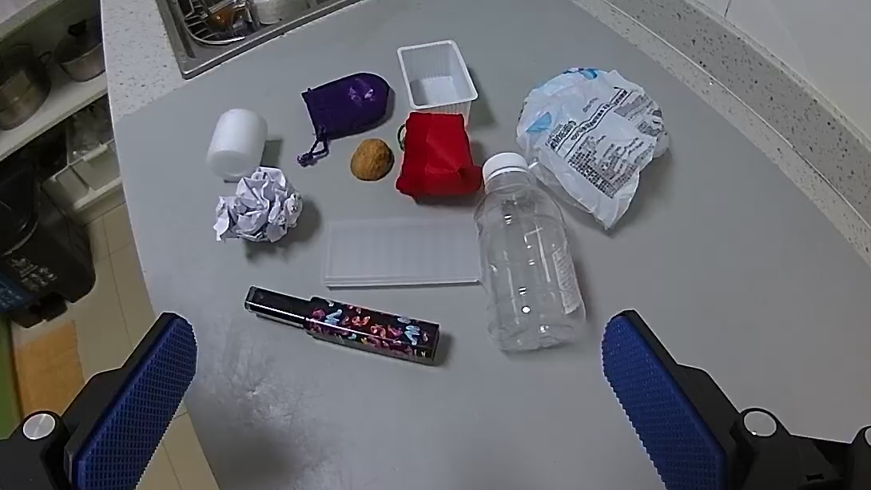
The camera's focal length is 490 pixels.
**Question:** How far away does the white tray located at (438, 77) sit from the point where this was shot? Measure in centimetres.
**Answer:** 44.2 centimetres.

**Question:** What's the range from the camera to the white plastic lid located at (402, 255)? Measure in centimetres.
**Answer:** 33.2 centimetres.

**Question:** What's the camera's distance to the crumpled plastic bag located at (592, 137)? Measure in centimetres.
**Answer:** 31.4 centimetres.

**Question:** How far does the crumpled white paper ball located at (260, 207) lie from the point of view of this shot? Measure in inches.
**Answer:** 12.8 inches.

